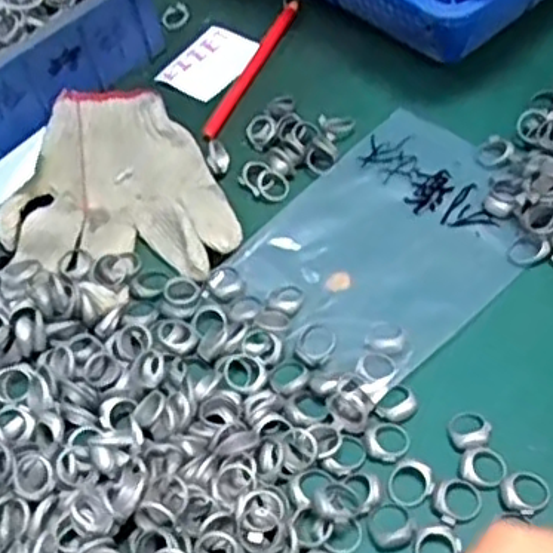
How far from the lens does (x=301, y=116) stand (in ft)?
2.011

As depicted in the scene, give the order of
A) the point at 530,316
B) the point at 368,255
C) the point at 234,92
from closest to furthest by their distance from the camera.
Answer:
the point at 530,316 < the point at 368,255 < the point at 234,92

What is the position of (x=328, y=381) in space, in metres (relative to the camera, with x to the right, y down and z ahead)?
(0.028, 0.057, 0.453)

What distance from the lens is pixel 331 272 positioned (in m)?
0.517

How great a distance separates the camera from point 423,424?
0.431m

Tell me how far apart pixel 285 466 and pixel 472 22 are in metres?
0.328

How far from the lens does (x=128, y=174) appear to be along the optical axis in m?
0.587

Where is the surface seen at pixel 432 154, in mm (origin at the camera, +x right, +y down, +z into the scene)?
(104, -80, 560)

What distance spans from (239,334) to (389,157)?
169 millimetres

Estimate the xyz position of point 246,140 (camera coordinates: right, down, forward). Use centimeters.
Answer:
(-2.0, -9.4, 60.3)

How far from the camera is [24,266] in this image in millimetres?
534

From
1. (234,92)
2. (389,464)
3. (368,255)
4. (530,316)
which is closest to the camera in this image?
(389,464)

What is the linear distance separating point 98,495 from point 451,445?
0.177 metres

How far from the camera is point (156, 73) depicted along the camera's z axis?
2.247ft

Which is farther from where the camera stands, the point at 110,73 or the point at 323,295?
the point at 110,73

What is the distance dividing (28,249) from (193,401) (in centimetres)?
17.2

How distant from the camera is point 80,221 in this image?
1.797 feet

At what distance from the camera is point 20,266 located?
534 mm

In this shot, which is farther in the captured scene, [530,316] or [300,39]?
[300,39]

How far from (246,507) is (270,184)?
0.239m

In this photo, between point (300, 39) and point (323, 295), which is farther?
point (300, 39)

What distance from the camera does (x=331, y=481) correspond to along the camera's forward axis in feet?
1.361

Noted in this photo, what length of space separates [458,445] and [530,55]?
1.210ft
